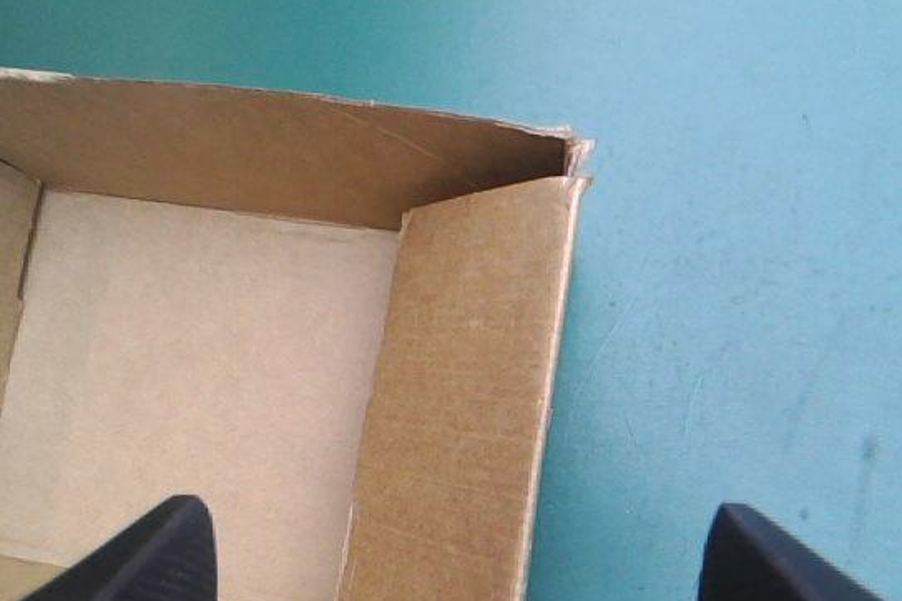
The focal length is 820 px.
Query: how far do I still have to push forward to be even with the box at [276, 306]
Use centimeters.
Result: 25.9
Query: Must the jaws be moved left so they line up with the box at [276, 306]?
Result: yes
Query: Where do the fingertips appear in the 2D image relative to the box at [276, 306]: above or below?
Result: below
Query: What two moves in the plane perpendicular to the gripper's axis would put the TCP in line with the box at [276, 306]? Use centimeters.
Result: left by 8.2 and down by 4.6
